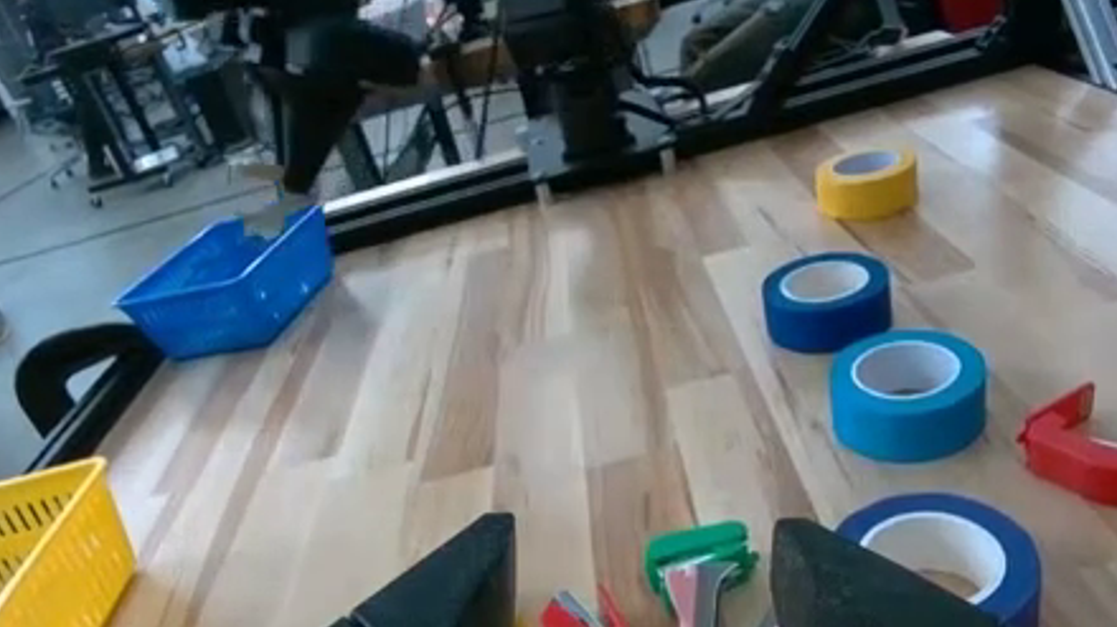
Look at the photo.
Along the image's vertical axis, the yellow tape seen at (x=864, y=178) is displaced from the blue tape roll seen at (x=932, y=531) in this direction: up.
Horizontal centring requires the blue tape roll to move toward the left.
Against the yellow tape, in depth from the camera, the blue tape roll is closer.
